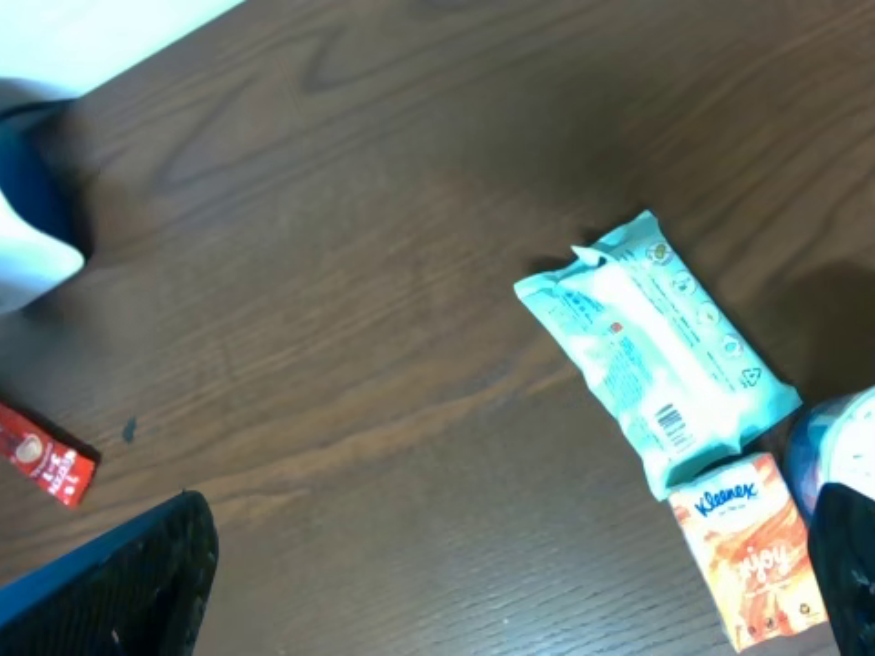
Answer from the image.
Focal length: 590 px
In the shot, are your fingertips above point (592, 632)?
yes
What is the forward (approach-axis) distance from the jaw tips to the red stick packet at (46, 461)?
9.7 in
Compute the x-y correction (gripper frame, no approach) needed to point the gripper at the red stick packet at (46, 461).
12.2 in to the left / 7.0 in down
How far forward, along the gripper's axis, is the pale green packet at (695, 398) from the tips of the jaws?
7.0 in
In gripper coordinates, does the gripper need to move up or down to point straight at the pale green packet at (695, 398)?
down
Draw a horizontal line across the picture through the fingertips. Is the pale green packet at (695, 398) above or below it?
above
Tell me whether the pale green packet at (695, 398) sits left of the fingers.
no
